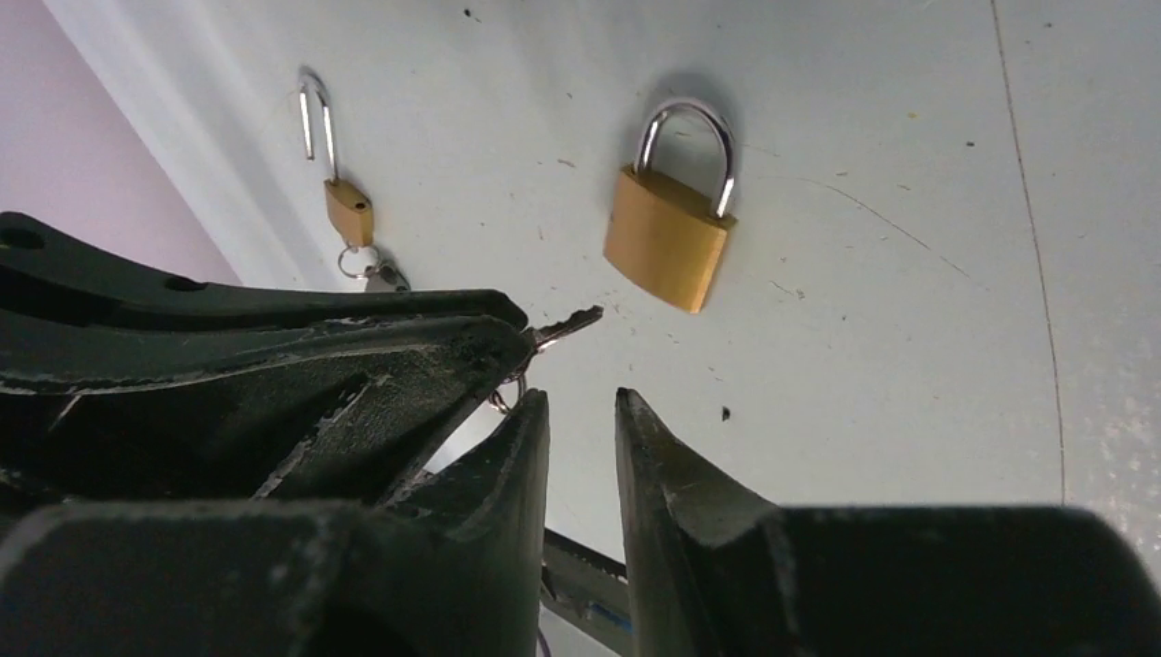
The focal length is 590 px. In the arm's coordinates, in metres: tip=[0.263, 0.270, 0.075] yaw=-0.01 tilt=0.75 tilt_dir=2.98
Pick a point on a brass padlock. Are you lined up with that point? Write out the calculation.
Brass padlock: at (671, 226)
Going straight down, the gripper lands at: (686, 311)
Offset right in the picture ≈ -0.008 m
Offset up in the picture ≈ 0.025 m
Picture right, in the arm's axes = (cos(yaw), sin(yaw)) = (cos(-0.01), sin(-0.01)) = (1.000, -0.010)
Picture up, in the arm's axes = (-sin(yaw), cos(yaw)) = (0.010, 1.000)
Move = offset right * picture right + offset up * picture up = -0.008 * (1.000, -0.010) + 0.025 * (0.010, 1.000) = (-0.008, 0.025) m
Target = tip + move = (0.263, 0.270) + (-0.008, 0.025) = (0.255, 0.295) m
Length of the move = sqrt((-0.008)^2 + 0.025^2) = 0.026 m
Lined up (within 0.02 m)? 0.026 >= 0.02, so no
